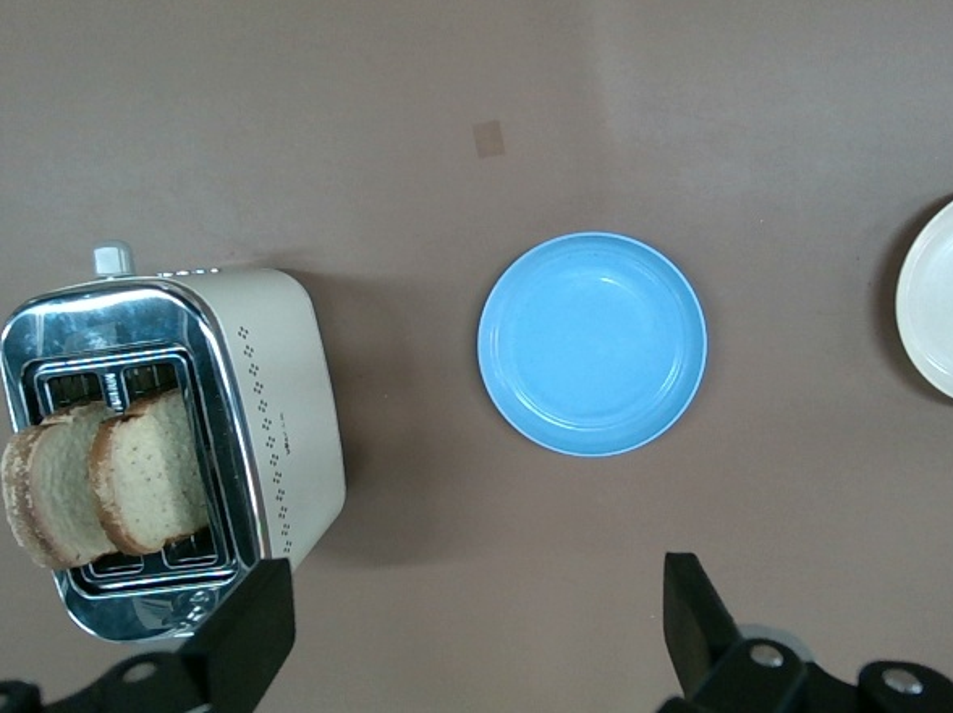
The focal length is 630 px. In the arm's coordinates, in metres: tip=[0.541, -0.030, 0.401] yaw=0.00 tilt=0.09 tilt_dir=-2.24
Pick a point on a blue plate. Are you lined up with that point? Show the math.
Blue plate: pixel (591, 332)
Where the gripper would land: (535, 331)
Error right in the image ≈ 0.050 m
Error up in the image ≈ -0.002 m
Image right, in the arm's axes = (cos(yaw), sin(yaw)) = (cos(0.00), sin(0.00)) = (1.000, 0.000)
Image up, in the arm's axes = (-sin(yaw), cos(yaw)) = (0.000, 1.000)
Move = error right * image right + error up * image up = 0.050 * (1.000, 0.000) + (-0.002) * (0.000, 1.000) = (0.050, -0.002) m
New position = tip + move = (0.541, -0.030) + (0.050, -0.002) = (0.591, -0.032) m
Distance to move = sqrt(0.050^2 + (-0.002)^2) = 0.050 m
Lined up (within 0.02 m)? 0.050 >= 0.02, so no
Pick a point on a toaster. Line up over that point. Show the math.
Toaster: pixel (224, 337)
Where the gripper would land: (535, 331)
Error right in the image ≈ -0.198 m
Error up in the image ≈ 0.024 m
Image right, in the arm's axes = (cos(yaw), sin(yaw)) = (cos(0.00), sin(0.00)) = (1.000, 0.000)
Image up, in the arm's axes = (-sin(yaw), cos(yaw)) = (0.000, 1.000)
Move = error right * image right + error up * image up = -0.198 * (1.000, 0.000) + 0.024 * (0.000, 1.000) = (-0.198, 0.024) m
New position = tip + move = (0.541, -0.030) + (-0.198, 0.024) = (0.343, -0.006) m
Distance to move = sqrt((-0.198)^2 + 0.024^2) = 0.199 m
Lined up before the move (within 0.02 m)? 0.199 >= 0.02, so no
